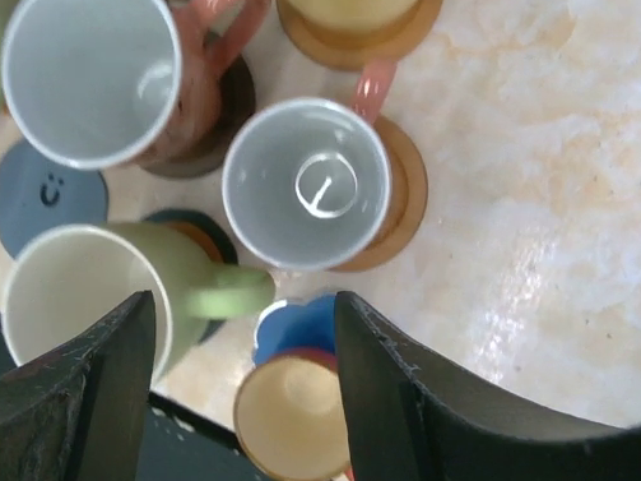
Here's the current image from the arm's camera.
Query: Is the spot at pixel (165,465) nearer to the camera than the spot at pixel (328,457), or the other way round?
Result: spot at pixel (328,457)
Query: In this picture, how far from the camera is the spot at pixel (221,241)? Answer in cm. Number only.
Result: 32.4
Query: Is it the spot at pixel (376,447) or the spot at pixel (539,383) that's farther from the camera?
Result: spot at pixel (539,383)
